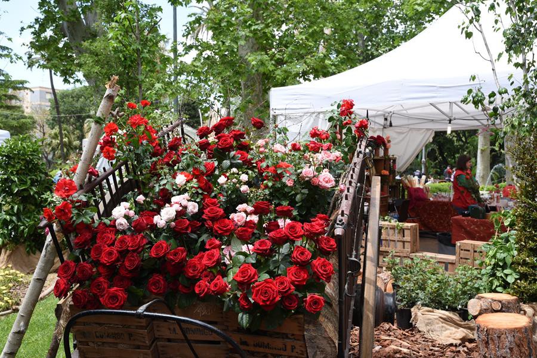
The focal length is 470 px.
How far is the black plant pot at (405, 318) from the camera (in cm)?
443.0
